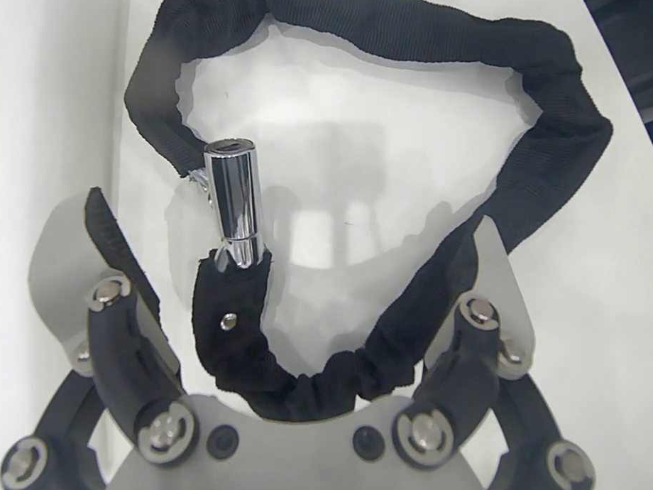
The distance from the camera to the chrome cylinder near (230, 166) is 11.8cm.
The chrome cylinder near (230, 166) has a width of 1.8cm.
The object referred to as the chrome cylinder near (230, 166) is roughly 5.0cm long.
